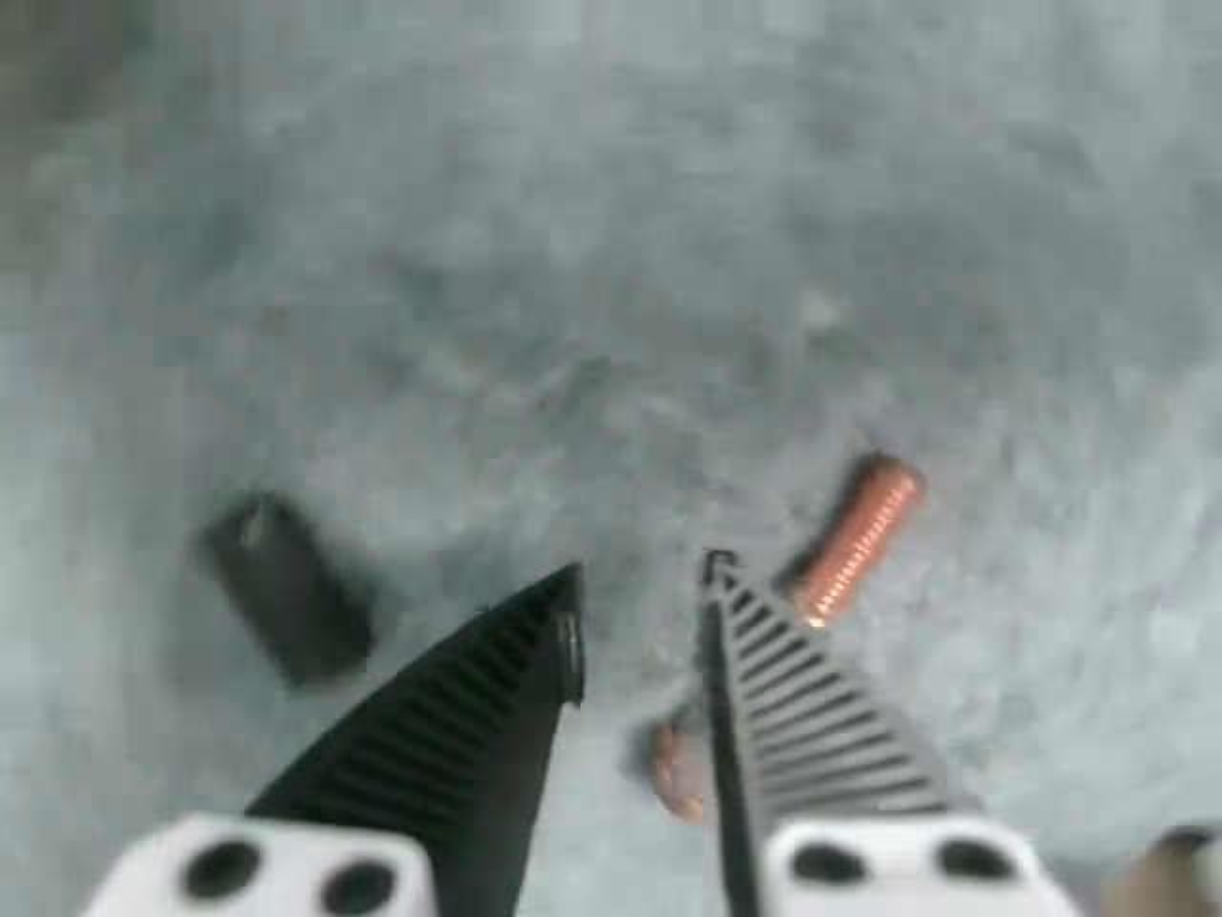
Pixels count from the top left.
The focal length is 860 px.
The real-world length of the black sleeve at pixel (289, 587) comes to approximately three centimetres.
Measured from the camera, the copper bolt at pixel (858, 541) is fourteen centimetres away.
The depth of the black sleeve at pixel (289, 587) is fifteen centimetres.
The 3D distance between the copper bolt at pixel (858, 541) and the black sleeve at pixel (289, 587) comes to ten centimetres.
